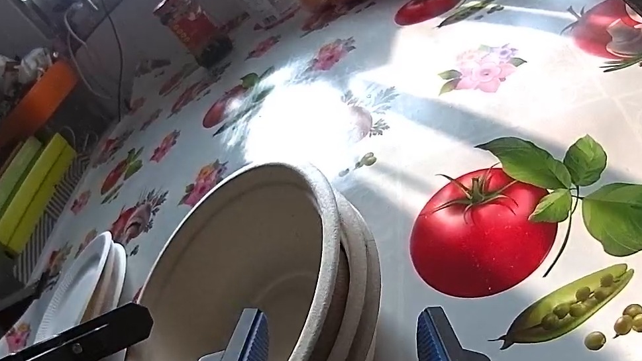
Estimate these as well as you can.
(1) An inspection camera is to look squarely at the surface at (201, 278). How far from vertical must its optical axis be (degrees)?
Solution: 49
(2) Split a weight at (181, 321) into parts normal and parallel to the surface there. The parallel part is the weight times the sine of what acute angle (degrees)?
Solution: 49
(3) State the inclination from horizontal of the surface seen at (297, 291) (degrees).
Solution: 22
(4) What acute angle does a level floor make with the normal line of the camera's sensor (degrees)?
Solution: 35
